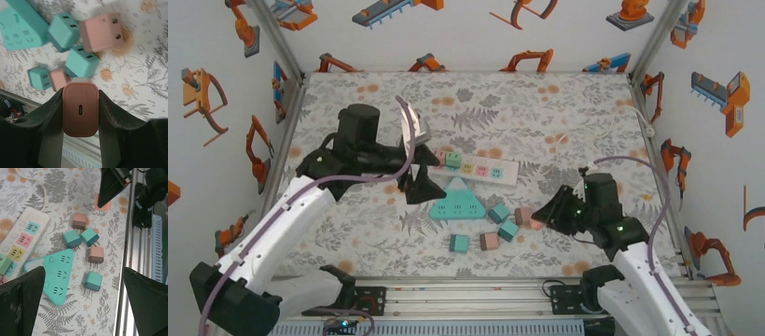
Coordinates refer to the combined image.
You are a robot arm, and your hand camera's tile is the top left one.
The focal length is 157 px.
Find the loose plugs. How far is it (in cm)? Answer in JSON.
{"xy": [64, 30], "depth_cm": 21.8}
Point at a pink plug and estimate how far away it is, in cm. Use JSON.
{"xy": [81, 110], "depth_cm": 11.7}
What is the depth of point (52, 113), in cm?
8.8
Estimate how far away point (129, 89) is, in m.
0.21
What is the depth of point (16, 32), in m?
0.29
